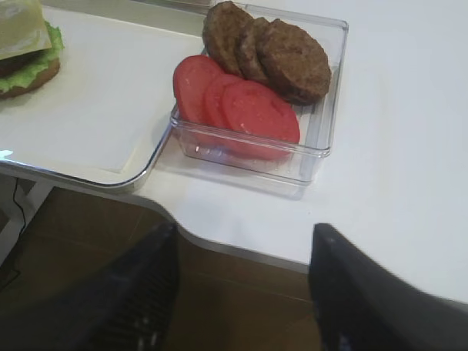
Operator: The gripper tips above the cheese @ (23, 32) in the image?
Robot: no
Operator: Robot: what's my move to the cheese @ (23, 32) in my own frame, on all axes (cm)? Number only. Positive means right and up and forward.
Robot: (-20.2, 6.0, 26.6)
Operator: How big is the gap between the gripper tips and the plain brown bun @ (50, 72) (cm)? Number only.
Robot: 34.5
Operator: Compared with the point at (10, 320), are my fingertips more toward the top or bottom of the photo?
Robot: top
